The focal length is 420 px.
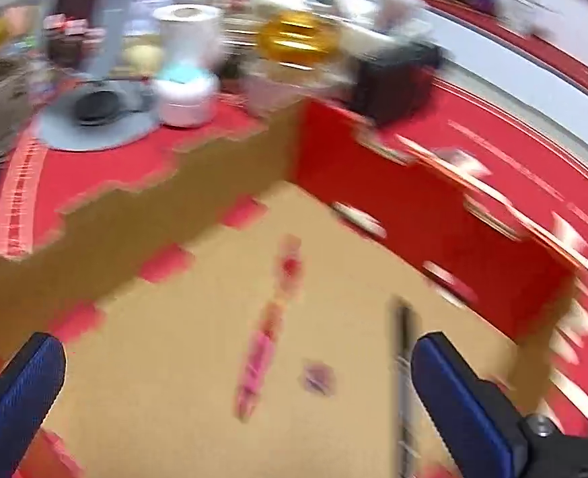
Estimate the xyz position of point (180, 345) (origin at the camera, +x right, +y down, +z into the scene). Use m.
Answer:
(-0.067, 0.065, 0.237)

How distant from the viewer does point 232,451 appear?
0.654 ft

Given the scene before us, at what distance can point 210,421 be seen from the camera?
0.209 m

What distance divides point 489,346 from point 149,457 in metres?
0.232

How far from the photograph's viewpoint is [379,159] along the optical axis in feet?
0.935

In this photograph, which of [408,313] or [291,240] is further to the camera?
[291,240]

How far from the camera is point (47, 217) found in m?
0.288

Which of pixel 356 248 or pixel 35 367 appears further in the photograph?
pixel 356 248

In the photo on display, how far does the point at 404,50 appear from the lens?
375 millimetres

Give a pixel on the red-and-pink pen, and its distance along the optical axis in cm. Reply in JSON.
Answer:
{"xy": [268, 332], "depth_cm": 25.2}

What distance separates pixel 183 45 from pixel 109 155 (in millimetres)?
140

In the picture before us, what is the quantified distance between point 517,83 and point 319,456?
1.732m

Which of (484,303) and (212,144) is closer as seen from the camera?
(212,144)

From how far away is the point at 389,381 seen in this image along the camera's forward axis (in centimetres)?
24.0

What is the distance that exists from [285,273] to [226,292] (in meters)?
0.043

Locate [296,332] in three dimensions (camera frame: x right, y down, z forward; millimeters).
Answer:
(2, 58, 255)

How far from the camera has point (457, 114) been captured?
1.588ft

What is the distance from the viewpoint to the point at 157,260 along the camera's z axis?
0.854 feet
